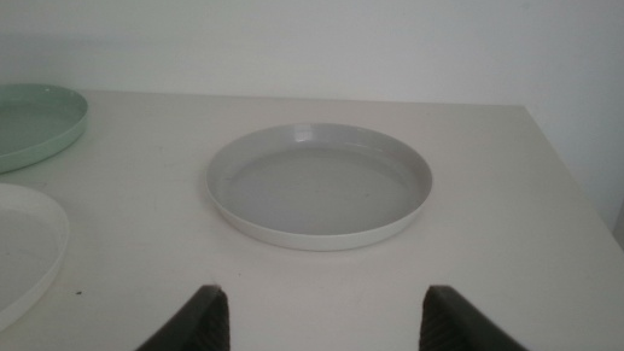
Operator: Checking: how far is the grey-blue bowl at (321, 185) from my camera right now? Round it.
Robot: Approx. 18 inches
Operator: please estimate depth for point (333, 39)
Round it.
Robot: Approx. 24 inches
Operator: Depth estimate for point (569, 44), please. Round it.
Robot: Approx. 23 inches
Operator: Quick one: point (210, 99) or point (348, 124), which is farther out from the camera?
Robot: Point (210, 99)
